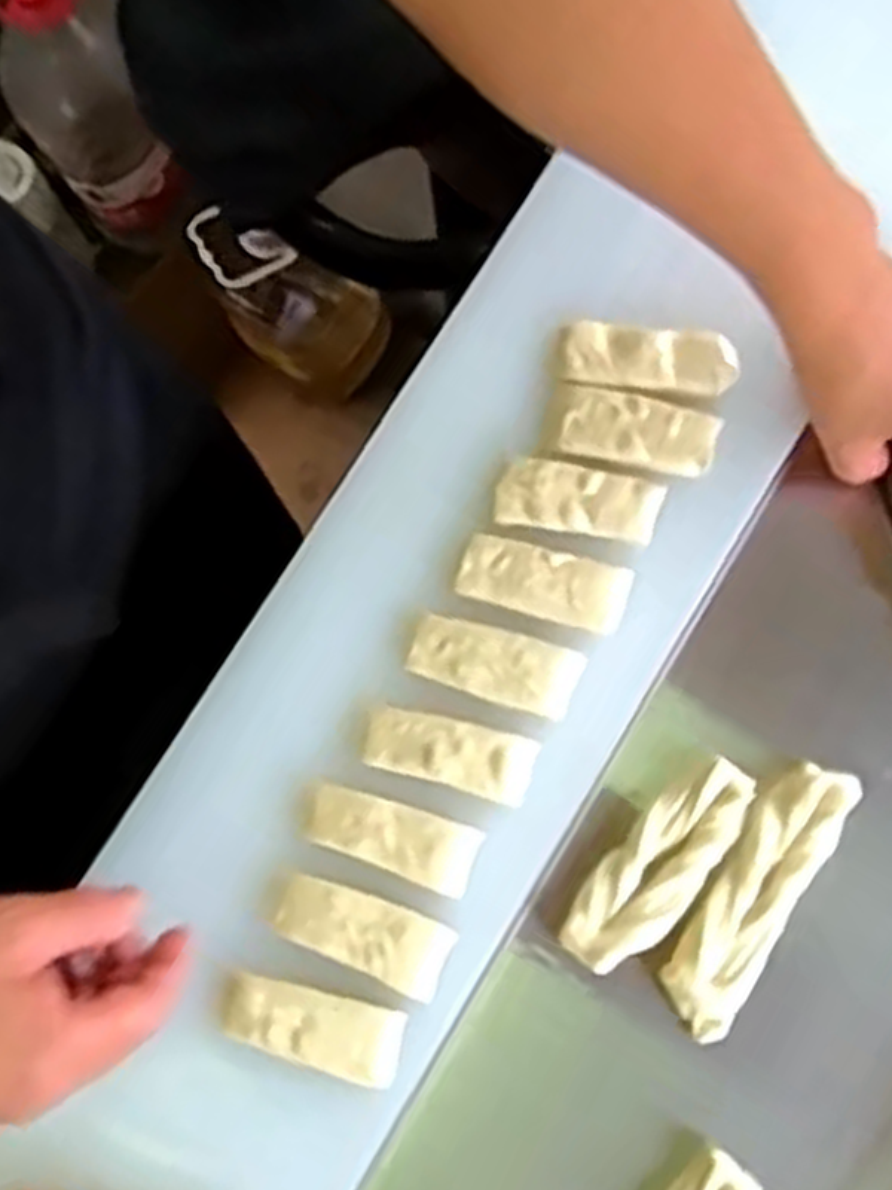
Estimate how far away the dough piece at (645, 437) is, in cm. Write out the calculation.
Opposite edges: (548, 414), (716, 447)
Physical span ≈ 8.4 cm
Span in pixels = √((716 - 548)² + (447 - 414)²) = 171 px
Focal length ≈ 1190 px
Distance = focal length · physical span / span in pixels = 1190 · 8.4 / 171 = 58.5 cm
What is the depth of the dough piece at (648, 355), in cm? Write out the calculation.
Opposite edges: (559, 349), (739, 369)
Physical span ≈ 9.0 cm
Span in pixels = √((739 - 559)² + (369 - 349)²) = 181 px
Distance = focal length · physical span / span in pixels = 1190 · 9.0 / 181 = 59.2 cm
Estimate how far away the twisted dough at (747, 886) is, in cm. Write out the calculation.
Opposite edges: (838, 771), (690, 1035)
Physical span ≈ 14.0 cm
Span in pixels = √((838 - 690)² + (1035 - 771)²) = 303 px
Distance = focal length · physical span / span in pixels = 1190 · 14.0 / 303 = 55.0 cm
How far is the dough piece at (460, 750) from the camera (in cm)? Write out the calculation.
Opposite edges: (366, 727), (531, 776)
Physical span ≈ 8.1 cm
Span in pixels = √((531 - 366)² + (776 - 727)²) = 172 px
Distance = focal length · physical span / span in pixels = 1190 · 8.1 / 172 = 56.0 cm
